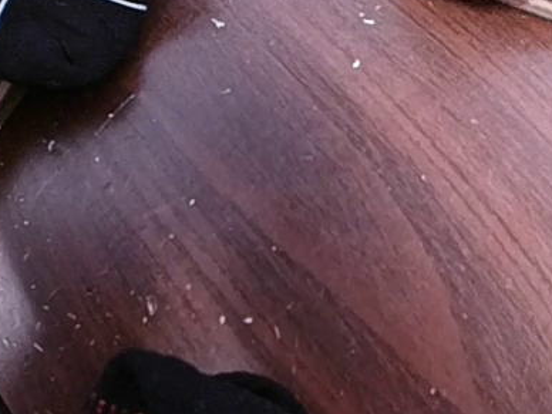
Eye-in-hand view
Guess how far pixel (x=308, y=151) is from the lens. Tell me briefly.

From the viewpoint of this photo, pixel (x=308, y=151) is 12.3 cm away.

Which one is closer up, pixel (x=152, y=69) or pixel (x=443, y=269)? Tell me briefly.

Depth-wise, of pixel (x=152, y=69) and pixel (x=443, y=269), the nearer is pixel (x=443, y=269).

Which sits further from the lens, pixel (x=77, y=74) or pixel (x=261, y=285)? Tell me briefly.

Between pixel (x=261, y=285) and pixel (x=77, y=74), the more distant from the lens is pixel (x=77, y=74).

